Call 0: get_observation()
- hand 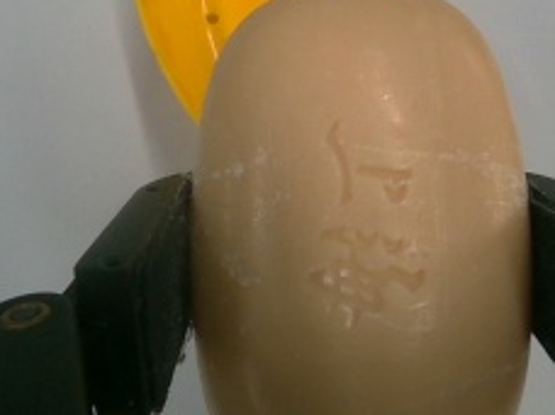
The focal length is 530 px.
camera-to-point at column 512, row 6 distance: 20.5 centimetres
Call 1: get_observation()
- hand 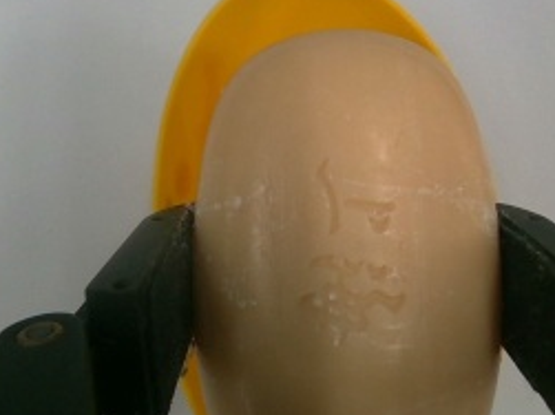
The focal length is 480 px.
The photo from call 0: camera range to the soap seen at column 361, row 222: 7.4 centimetres
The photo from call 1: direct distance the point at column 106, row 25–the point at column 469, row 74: 12.7 centimetres
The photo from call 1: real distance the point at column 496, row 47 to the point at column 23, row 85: 16.4 centimetres
